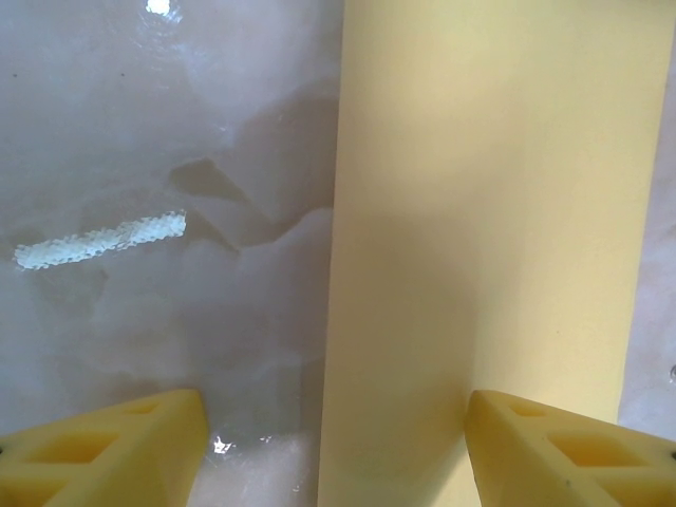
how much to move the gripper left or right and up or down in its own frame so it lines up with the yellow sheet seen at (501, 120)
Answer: 3.7 cm to the right, then 5.9 cm up
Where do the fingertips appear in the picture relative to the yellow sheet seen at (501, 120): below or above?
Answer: below
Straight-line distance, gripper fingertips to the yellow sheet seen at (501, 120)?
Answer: 7.4 cm
